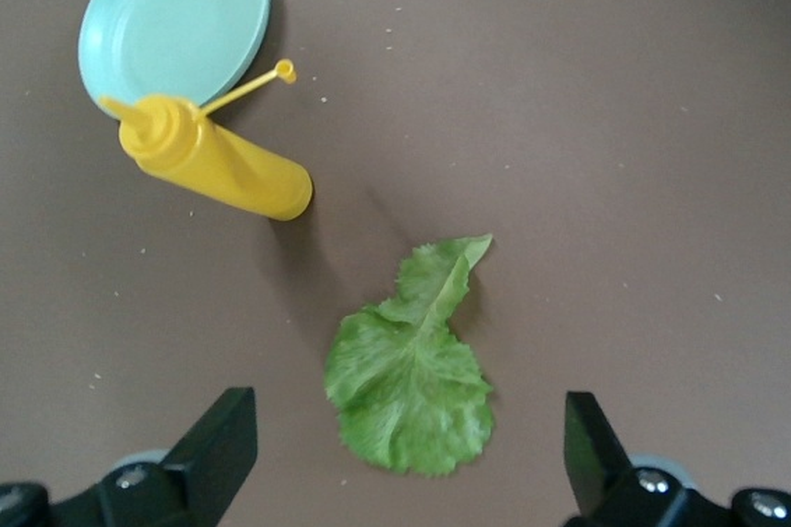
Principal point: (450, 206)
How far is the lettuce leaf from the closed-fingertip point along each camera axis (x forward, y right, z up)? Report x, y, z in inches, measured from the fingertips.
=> [7.7, -0.7, -2.4]
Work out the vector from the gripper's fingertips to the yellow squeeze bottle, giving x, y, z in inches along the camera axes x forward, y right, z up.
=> [5.5, -5.9, 4.0]
